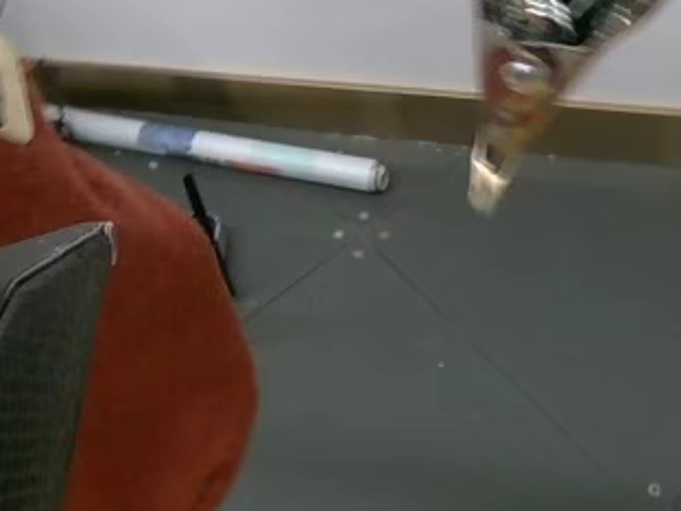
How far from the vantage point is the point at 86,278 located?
95 mm

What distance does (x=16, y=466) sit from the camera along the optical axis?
75 mm

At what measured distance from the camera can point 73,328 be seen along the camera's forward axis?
9.0cm

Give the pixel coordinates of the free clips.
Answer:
(524, 70)

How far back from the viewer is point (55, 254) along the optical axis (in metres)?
0.089
